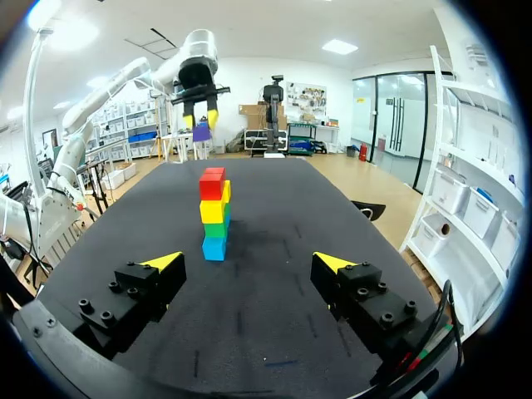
The span of the yellow cube seen at (211, 209) from edge to edge is 3.4cm.
